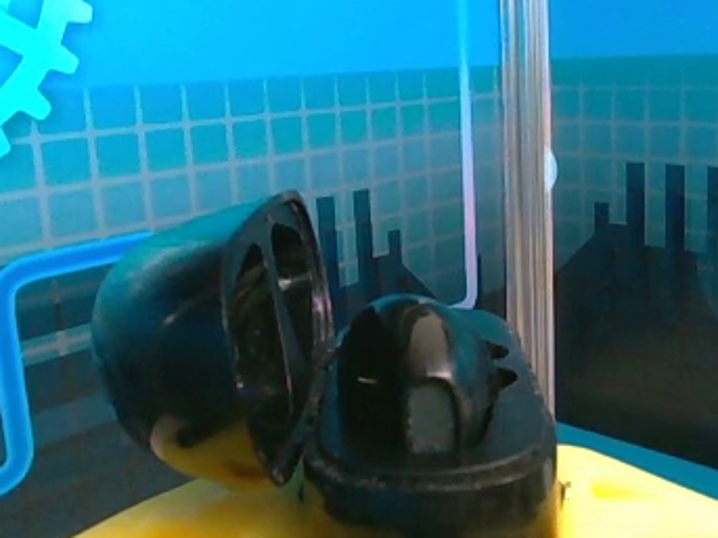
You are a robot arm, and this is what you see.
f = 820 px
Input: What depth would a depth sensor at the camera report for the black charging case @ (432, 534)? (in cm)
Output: Around 5.9 cm.
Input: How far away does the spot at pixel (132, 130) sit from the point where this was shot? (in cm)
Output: Around 59.5 cm.
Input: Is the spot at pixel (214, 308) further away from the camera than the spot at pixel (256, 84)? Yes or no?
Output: No.
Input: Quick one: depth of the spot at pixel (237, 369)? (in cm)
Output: Around 6.8 cm.
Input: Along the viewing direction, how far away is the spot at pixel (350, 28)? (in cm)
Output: Around 71.4 cm.
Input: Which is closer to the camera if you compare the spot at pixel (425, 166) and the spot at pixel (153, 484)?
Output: The spot at pixel (153, 484).
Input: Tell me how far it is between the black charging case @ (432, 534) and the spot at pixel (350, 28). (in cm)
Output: Around 69.6 cm.
